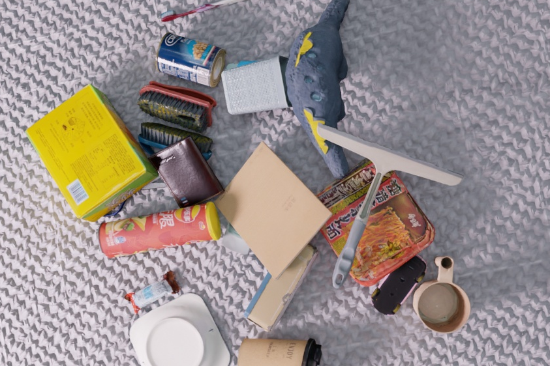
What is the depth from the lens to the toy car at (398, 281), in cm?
105.3
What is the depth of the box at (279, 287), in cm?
105.4
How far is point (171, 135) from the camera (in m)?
1.087
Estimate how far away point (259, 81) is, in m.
1.028
